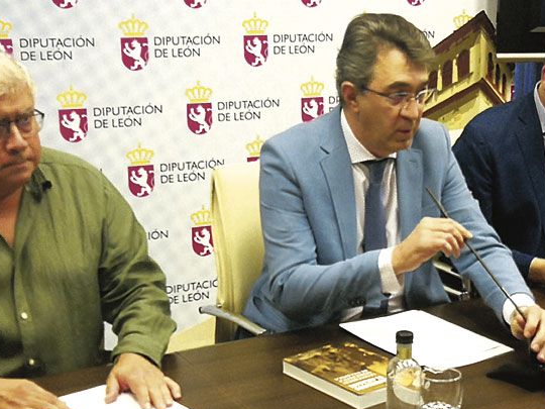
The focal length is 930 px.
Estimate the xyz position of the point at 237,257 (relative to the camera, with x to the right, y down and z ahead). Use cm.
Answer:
(-9, 13, 234)

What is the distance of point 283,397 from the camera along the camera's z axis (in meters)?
1.65

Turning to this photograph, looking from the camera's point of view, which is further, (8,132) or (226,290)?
(226,290)

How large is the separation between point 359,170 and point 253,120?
5.20 feet

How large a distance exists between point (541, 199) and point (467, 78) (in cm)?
162

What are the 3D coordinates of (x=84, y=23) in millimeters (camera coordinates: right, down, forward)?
(-676, -653, 3427)

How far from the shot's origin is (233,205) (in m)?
2.33

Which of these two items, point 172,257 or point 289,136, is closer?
point 289,136

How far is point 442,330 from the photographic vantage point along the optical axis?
194 cm

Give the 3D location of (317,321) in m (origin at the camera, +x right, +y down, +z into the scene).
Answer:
(0.11, 0.27, 2.16)

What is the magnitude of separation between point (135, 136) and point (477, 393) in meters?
2.21

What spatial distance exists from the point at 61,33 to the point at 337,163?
1.60 metres

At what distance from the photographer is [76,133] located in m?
3.50

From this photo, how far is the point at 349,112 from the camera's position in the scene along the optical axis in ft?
7.31

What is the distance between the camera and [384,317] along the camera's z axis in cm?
201

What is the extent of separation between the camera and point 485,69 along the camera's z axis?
13.8 feet

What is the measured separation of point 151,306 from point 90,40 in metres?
1.72

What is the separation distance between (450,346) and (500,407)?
0.27 meters

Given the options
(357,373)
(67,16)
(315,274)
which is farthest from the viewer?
(67,16)

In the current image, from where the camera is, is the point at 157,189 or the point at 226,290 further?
the point at 157,189

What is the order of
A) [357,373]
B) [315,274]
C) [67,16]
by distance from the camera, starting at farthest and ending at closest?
[67,16]
[315,274]
[357,373]

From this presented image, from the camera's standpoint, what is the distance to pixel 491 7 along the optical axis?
13.7 ft

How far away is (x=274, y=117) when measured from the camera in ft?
12.6
